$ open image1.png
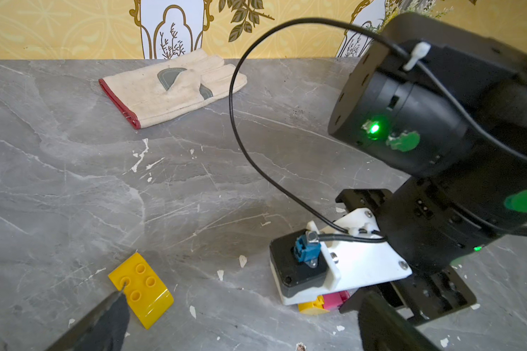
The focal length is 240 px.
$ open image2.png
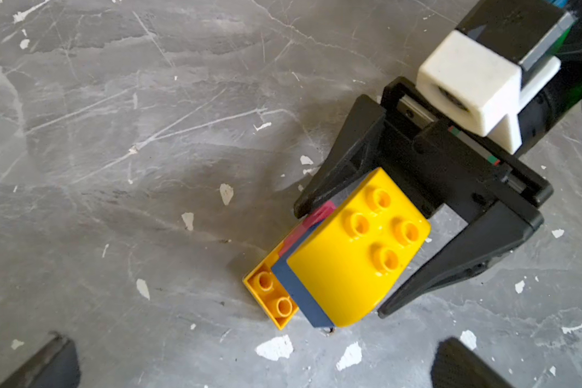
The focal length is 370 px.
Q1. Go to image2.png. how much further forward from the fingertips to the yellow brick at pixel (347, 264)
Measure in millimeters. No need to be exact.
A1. Around 53 mm

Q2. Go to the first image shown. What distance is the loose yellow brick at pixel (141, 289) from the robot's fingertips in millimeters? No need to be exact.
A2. Around 166 mm

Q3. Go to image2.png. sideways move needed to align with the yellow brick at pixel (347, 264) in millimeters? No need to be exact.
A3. Right: 40 mm

